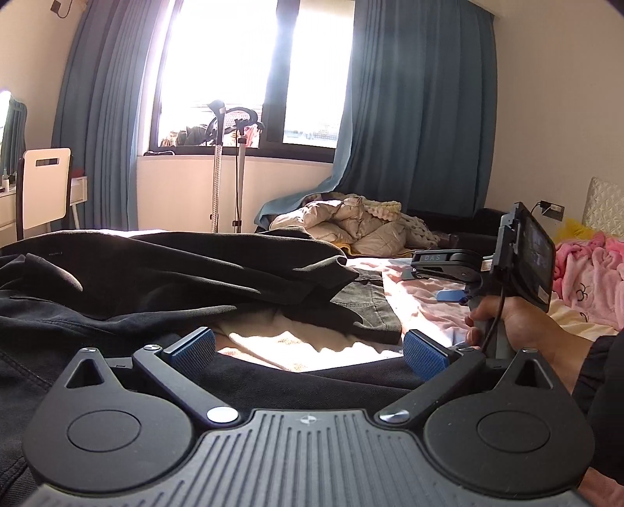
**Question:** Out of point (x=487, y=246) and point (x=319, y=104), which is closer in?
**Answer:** point (x=487, y=246)

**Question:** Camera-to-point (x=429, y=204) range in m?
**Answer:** 1.83

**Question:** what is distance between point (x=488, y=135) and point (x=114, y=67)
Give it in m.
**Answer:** 2.60

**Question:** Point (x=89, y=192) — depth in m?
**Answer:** 1.44

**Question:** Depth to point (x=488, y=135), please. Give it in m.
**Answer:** 1.70

